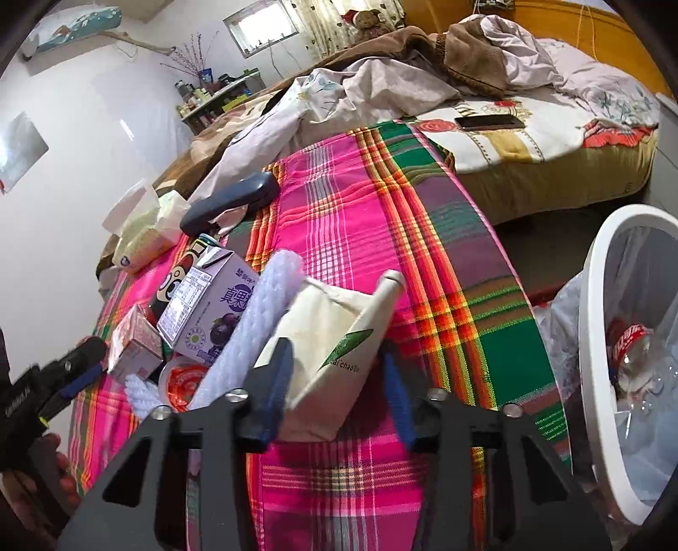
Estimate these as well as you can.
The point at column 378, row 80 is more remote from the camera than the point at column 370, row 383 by 37 centimeters.
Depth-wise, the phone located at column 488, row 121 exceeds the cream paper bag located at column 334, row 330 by 30 centimeters.
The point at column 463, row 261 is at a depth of 14 centimeters.
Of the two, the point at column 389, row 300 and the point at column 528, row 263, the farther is the point at column 528, row 263.
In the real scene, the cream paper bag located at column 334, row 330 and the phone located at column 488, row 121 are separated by 59 centimeters, point to point.
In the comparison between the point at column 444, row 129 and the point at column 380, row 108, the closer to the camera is the point at column 444, row 129.
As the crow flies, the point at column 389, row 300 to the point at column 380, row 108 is 60 centimeters.
